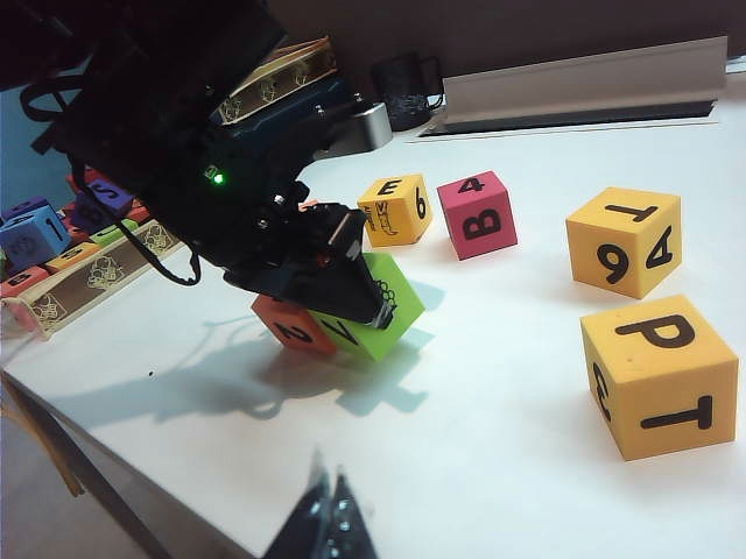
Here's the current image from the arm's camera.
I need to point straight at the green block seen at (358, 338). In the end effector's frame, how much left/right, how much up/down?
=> 9 millimetres left, then 125 millimetres down
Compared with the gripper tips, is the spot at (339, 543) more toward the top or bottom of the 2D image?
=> bottom
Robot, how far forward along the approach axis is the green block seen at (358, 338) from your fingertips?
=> 201 millimetres
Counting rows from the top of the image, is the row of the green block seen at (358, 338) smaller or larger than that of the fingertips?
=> smaller
